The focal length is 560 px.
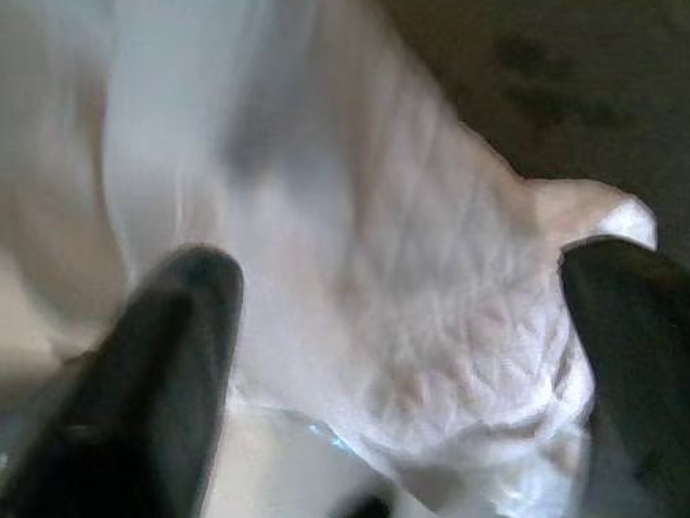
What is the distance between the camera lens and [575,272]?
0.098 metres

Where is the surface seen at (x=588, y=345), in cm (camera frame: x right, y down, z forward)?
(4.2, 1.5, 9.3)

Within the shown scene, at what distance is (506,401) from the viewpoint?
0.212m

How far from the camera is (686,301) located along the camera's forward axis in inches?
2.81

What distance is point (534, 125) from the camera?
458mm

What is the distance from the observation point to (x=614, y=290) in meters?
0.084

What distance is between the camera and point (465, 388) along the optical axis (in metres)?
0.212

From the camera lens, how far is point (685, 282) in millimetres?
75

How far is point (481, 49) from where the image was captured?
480 millimetres

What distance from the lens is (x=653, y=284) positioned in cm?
7.7

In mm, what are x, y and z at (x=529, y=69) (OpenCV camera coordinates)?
(162, -166, 470)

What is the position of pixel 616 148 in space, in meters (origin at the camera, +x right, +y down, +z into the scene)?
(0.227, -0.092, 0.444)
